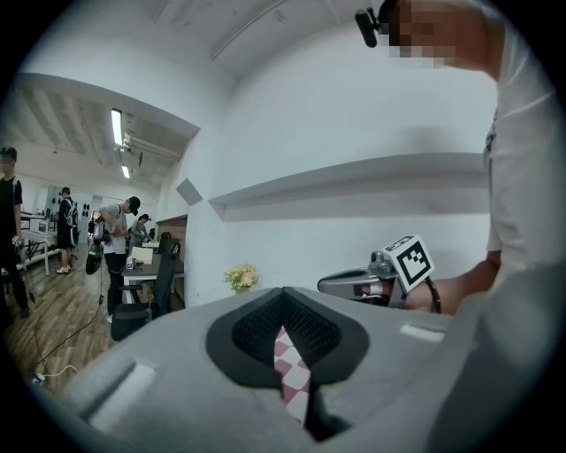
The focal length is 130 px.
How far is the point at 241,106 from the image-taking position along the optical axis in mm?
908

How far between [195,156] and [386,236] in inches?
51.33

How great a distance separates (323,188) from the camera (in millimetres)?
597

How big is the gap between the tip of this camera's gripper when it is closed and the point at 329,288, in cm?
13.3

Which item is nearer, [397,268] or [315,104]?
[397,268]

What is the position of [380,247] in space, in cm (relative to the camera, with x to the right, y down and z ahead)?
(36.8, 8.3, 43.7)

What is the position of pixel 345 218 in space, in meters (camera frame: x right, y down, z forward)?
(0.259, -0.031, 0.528)

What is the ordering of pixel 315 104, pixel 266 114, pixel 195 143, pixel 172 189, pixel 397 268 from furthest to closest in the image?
1. pixel 172 189
2. pixel 195 143
3. pixel 266 114
4. pixel 315 104
5. pixel 397 268

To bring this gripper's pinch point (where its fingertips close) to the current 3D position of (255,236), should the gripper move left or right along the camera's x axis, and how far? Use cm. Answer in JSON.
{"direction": "left", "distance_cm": 18.5}

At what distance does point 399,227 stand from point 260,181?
0.612 meters

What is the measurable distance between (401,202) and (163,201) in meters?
4.890

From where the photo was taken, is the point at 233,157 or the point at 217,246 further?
the point at 217,246

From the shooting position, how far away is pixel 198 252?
0.896 metres

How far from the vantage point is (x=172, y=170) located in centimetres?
294.6

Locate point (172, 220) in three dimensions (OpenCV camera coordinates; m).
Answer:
(-2.391, -0.101, 2.381)

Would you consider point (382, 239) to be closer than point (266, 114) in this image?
Yes

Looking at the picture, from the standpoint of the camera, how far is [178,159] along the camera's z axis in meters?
2.375

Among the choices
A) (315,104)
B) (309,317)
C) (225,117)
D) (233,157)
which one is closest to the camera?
(309,317)

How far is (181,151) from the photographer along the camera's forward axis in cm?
229.2

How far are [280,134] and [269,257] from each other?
2.109 ft

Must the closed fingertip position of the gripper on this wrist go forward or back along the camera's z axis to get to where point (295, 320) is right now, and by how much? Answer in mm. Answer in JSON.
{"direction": "back", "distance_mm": 29}

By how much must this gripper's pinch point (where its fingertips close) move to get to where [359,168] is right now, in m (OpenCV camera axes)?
(0.257, -0.252, 0.298)

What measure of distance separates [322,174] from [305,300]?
0.499 metres

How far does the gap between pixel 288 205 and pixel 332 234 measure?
0.902 ft

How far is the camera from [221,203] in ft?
3.441

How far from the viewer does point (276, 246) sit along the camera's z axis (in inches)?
28.25

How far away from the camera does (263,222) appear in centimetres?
79.1
